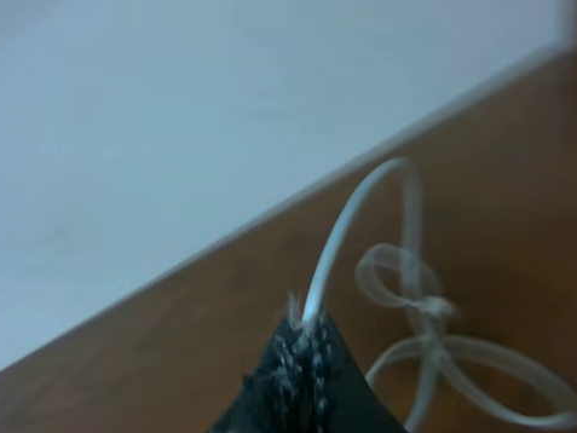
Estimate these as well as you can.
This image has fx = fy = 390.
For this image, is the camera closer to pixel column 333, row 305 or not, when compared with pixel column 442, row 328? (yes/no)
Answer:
no
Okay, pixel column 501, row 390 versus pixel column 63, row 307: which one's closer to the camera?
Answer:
pixel column 501, row 390
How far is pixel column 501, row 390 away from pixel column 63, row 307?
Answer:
about 54.0cm
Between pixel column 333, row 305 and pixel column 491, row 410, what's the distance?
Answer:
about 17.1cm
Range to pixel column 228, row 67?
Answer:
about 43.0cm
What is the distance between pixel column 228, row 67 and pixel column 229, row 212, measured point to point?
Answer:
about 18.9cm
